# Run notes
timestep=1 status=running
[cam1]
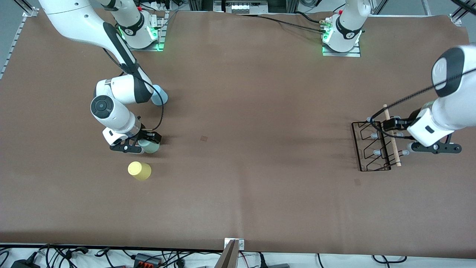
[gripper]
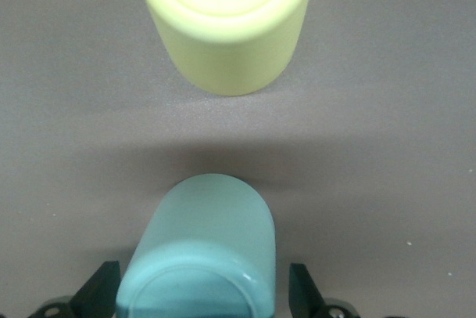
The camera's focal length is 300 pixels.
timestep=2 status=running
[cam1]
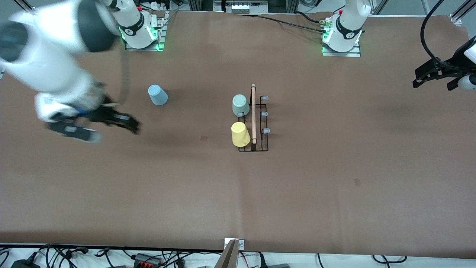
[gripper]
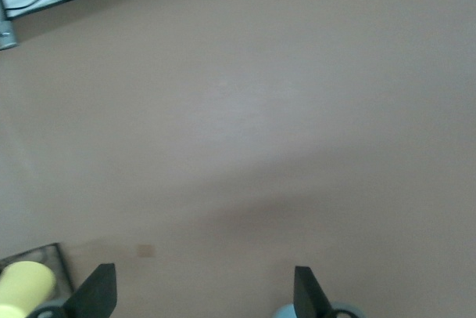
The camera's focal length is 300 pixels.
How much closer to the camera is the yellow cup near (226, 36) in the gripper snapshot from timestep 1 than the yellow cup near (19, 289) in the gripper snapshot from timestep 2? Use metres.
0.352 m
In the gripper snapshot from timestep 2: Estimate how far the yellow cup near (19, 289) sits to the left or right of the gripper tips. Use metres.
0.296 m to the left
